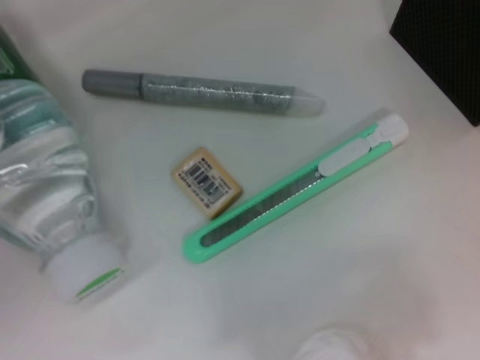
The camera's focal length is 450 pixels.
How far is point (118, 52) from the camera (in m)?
0.261
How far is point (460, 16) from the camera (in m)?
0.199
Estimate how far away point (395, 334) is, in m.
0.213
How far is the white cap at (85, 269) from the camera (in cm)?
19.8
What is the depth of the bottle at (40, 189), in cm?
20.0
